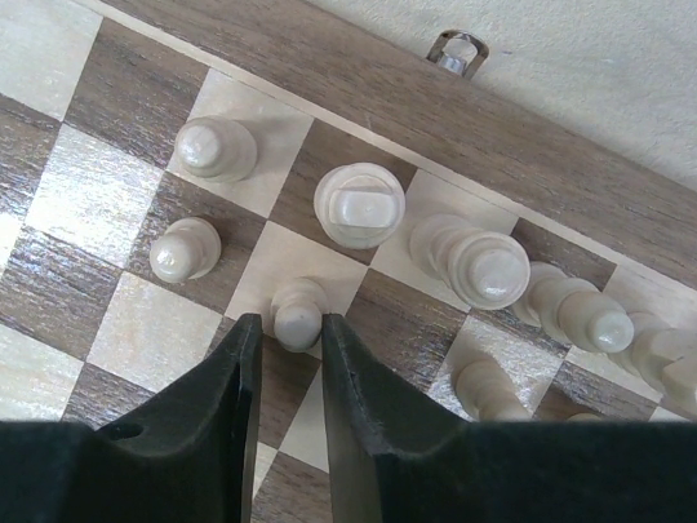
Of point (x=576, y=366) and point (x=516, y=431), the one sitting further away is point (x=576, y=366).
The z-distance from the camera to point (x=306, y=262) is 154 mm.
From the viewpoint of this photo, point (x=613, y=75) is 177 mm away.
